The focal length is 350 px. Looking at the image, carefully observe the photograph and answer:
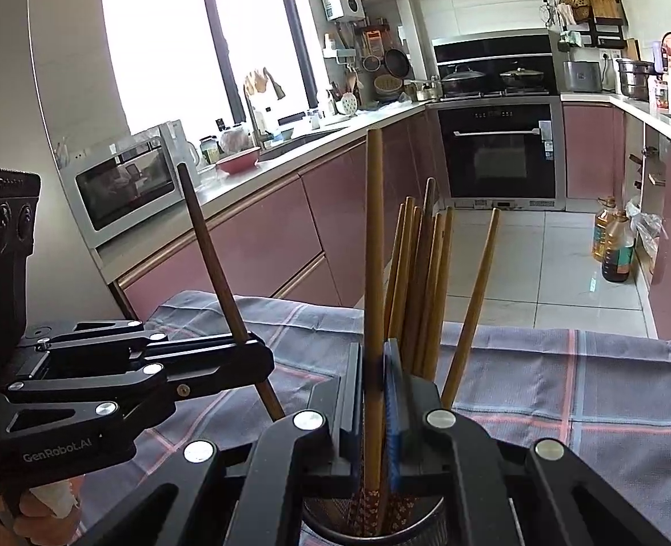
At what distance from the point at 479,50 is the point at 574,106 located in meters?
0.85

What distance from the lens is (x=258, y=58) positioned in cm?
181.8

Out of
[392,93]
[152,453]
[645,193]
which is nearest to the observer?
[152,453]

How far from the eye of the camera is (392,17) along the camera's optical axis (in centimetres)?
225.9

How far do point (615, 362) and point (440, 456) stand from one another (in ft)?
0.92

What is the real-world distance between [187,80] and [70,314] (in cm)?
139.7

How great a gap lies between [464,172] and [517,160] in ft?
1.26

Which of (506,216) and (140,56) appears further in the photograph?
(506,216)

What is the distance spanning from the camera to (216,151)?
151.7 cm

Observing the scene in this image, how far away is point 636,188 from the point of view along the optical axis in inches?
48.83

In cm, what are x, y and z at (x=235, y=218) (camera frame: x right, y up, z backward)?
(-28.7, 15.2, -96.7)

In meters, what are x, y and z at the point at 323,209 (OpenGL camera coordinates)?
(-0.048, 0.238, -1.320)

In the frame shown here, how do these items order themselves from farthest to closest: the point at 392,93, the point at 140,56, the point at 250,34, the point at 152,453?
the point at 392,93, the point at 250,34, the point at 140,56, the point at 152,453

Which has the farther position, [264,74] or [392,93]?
[392,93]

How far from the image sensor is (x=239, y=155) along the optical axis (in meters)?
1.18

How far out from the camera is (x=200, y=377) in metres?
0.12

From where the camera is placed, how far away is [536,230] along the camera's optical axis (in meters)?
1.87

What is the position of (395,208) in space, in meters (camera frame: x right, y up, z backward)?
(0.326, 0.354, -1.878)

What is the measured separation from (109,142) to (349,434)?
1.45 meters

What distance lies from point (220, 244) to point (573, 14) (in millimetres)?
2636

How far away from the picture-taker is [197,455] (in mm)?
67

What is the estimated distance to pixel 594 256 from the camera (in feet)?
4.77

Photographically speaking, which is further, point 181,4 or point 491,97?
point 491,97
